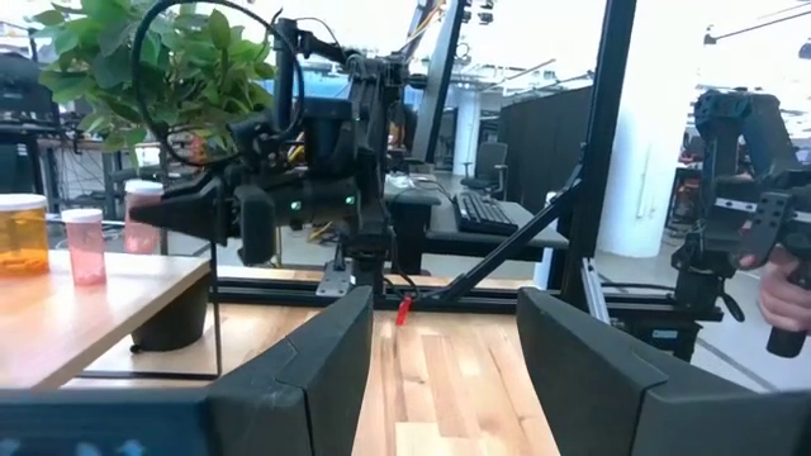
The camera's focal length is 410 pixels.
### Suppose a robot must pull the white cap at (15, 202), not push it, so it ends up further off-centre in the image. Which side of the white cap at (15, 202) should the gripper hold, left or right?
left

### Would swinging the camera right bring the yellow bottle at (23, 232) closer to the middle of the image?
no

### Were the yellow bottle at (23, 232) dragged directly toward the gripper, would it drift left or right in this view?
right

### Would turning the camera right reduce the error in centring the white cap at (15, 202)?
no

